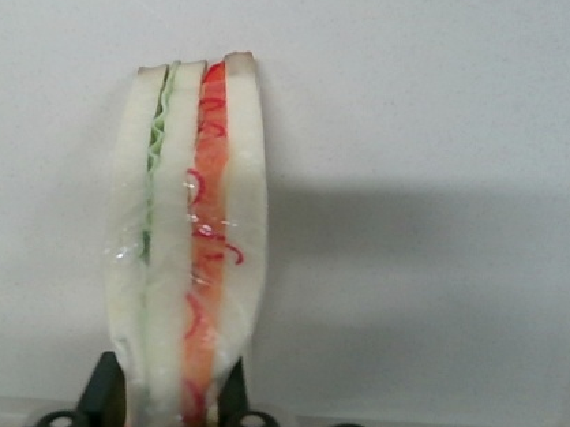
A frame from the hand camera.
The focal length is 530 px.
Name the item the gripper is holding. a wrapped sandwich
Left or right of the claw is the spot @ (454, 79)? Right.
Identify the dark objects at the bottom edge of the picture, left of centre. the gripper's black fingers
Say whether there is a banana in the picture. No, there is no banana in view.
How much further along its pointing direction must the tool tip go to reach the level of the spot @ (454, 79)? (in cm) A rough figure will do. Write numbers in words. Six centimetres.
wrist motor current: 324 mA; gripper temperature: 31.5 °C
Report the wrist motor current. 324 mA
